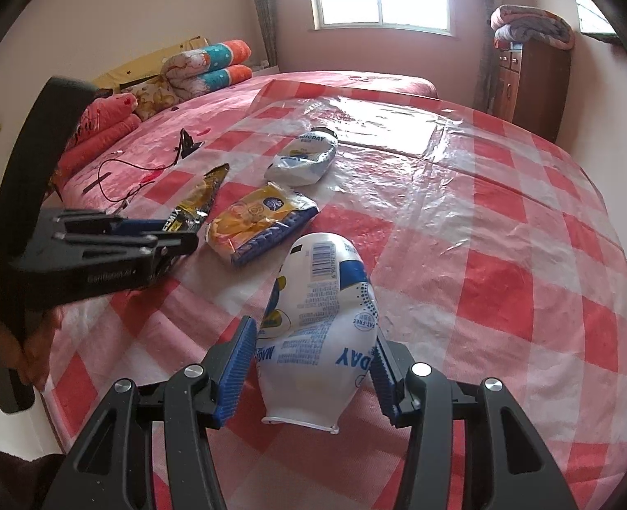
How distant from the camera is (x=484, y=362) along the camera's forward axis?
103mm

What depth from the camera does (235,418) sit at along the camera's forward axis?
0.334ft

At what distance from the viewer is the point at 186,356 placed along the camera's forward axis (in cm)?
12.6

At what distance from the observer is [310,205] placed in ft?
0.595

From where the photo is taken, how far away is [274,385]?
0.089 metres

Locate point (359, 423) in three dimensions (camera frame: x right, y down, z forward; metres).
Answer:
(0.021, 0.077, 0.096)

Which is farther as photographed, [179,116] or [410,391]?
[179,116]

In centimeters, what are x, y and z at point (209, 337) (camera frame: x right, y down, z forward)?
(-6.1, 4.8, 13.3)

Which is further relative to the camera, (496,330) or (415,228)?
(415,228)

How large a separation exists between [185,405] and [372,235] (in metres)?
0.149

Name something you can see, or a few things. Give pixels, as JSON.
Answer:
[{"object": "wooden cabinet", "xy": [531, 80]}]

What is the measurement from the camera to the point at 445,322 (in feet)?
0.403

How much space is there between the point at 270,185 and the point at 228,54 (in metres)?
2.056

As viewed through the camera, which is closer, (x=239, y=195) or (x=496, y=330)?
(x=496, y=330)

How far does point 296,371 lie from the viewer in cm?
8.8

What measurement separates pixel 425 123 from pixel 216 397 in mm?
378

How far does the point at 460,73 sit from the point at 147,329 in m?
2.656

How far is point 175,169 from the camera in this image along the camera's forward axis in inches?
11.37
